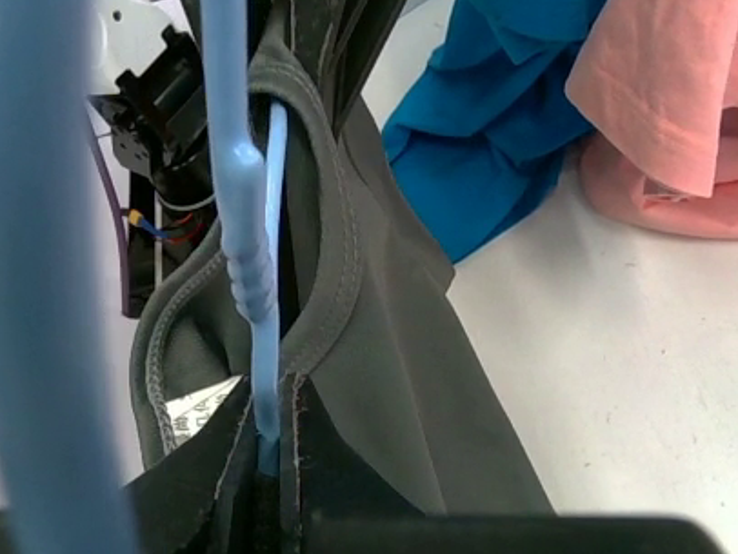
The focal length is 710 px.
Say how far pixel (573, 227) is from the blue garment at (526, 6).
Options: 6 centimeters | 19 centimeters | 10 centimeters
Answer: 19 centimeters
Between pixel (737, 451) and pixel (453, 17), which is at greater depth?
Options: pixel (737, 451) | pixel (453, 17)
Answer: pixel (453, 17)
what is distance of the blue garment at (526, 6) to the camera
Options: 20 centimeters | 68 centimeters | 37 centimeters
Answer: 37 centimeters
